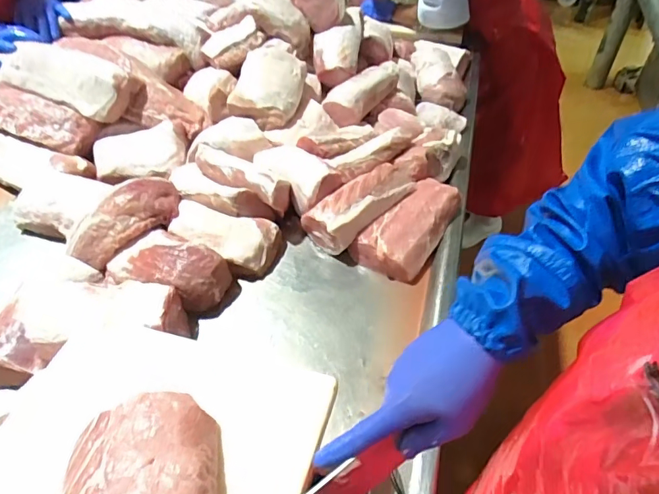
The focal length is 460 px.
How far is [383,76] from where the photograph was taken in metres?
0.957

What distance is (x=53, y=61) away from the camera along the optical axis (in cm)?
96.2

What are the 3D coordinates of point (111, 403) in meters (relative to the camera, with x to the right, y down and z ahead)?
(-0.260, 0.188, 0.565)

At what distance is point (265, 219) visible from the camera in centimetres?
79.6

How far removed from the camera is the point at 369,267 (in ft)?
2.503

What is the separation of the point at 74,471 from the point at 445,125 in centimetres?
86.1

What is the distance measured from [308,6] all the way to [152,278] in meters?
0.725

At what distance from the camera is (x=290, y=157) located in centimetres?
87.4

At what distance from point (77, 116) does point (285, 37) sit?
0.456 m

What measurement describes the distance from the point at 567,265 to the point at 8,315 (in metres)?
0.706

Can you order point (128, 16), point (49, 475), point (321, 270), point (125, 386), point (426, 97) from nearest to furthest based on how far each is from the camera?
point (49, 475) → point (125, 386) → point (321, 270) → point (426, 97) → point (128, 16)

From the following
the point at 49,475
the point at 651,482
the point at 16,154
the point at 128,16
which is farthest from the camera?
the point at 128,16

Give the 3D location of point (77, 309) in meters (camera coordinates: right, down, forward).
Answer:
(-0.346, 0.087, 0.652)

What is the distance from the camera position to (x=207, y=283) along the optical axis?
0.689 metres

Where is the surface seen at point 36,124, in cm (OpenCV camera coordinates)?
(-56.5, -23.9, 92.1)

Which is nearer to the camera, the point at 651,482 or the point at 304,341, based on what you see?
the point at 651,482

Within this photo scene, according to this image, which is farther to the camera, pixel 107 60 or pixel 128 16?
pixel 128 16

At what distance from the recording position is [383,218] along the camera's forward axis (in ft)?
2.540

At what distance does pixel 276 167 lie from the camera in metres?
0.847

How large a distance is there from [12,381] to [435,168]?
740 mm

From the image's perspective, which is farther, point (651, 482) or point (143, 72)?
point (143, 72)

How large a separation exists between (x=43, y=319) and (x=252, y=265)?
0.958ft

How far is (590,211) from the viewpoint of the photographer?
0.363 meters
